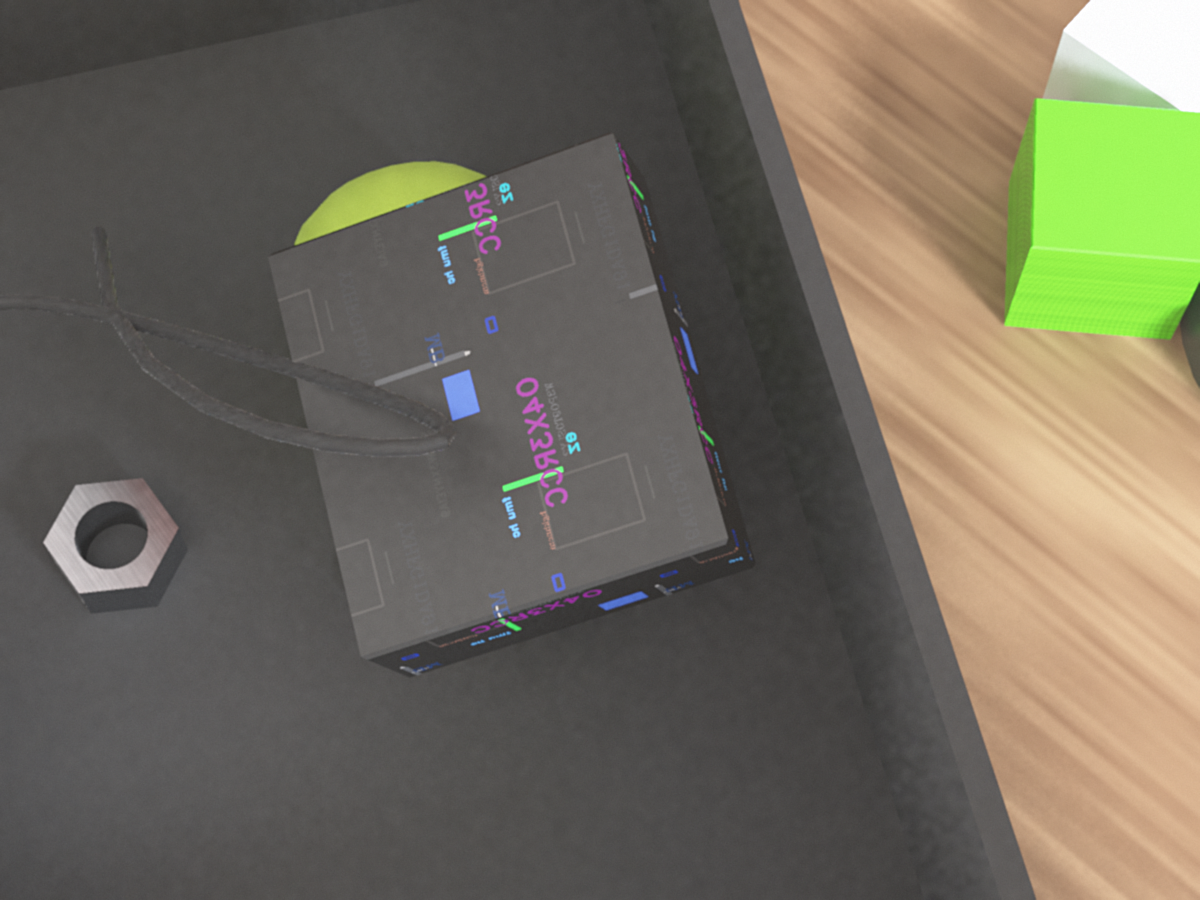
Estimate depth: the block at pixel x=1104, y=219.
53.3 cm
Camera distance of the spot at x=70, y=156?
58.2 cm
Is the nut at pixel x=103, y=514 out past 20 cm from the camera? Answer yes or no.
Yes
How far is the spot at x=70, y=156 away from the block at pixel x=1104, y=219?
24.6 cm
